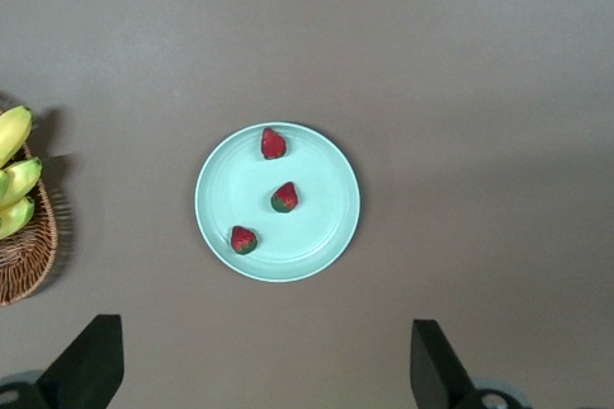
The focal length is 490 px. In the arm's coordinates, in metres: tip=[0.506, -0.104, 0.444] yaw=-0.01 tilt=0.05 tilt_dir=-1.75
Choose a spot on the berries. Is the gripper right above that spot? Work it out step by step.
Berries: at (273, 144)
Going straight down, the gripper lands at: (293, 164)
Offset right in the image ~ -0.022 m
Offset up in the image ~ 0.027 m
Image right, in the arm's axes = (cos(yaw), sin(yaw)) = (cos(-0.01), sin(-0.01)) = (1.000, -0.010)
Image up, in the arm's axes = (-sin(yaw), cos(yaw)) = (0.010, 1.000)
Move = offset right * image right + offset up * image up = -0.022 * (1.000, -0.010) + 0.027 * (0.010, 1.000) = (-0.022, 0.027) m
Target = tip + move = (0.506, -0.104) + (-0.022, 0.027) = (0.484, -0.077) m
Length of the move = sqrt((-0.022)**2 + 0.027**2) = 0.035 m
Lined up (within 0.02 m)? 0.035 >= 0.02, so no
